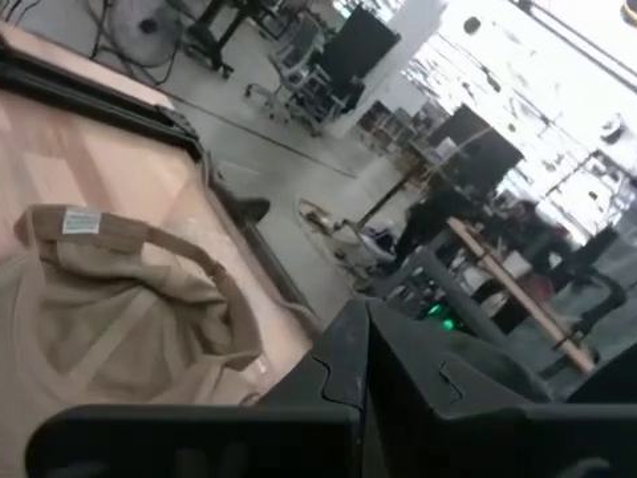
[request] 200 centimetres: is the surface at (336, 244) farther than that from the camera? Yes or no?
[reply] yes
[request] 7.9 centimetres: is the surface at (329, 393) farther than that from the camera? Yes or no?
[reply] no
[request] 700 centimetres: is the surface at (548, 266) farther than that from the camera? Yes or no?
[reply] no
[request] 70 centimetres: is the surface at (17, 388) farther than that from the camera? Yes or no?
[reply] no
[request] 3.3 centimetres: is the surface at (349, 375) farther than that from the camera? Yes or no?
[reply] yes
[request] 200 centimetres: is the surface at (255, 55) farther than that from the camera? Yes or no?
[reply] yes
